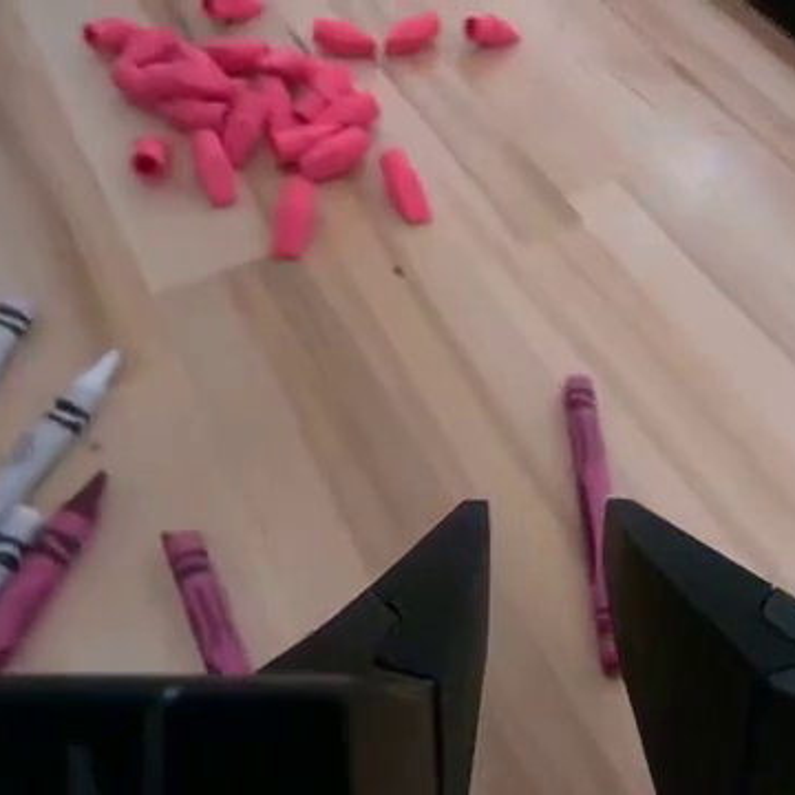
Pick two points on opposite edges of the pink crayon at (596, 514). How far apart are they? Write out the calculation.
Actual span ≈ 8.1 cm
Edge pixels: (578, 375), (618, 673)
Span in pixels = √((618 - 578)² + (673 - 375)²) = 301 px
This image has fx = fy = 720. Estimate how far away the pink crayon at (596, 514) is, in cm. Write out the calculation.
Distance = focal length · actual span / span in pixels = 720 · 8.1 / 301 = 19.4 cm
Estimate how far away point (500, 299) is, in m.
0.22
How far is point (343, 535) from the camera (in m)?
0.18
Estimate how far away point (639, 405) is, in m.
0.21
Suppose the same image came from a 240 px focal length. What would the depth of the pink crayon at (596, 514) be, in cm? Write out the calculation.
Distance = focal length · actual span / span in pixels = 240 · 8.1 / 301 = 6.5 cm
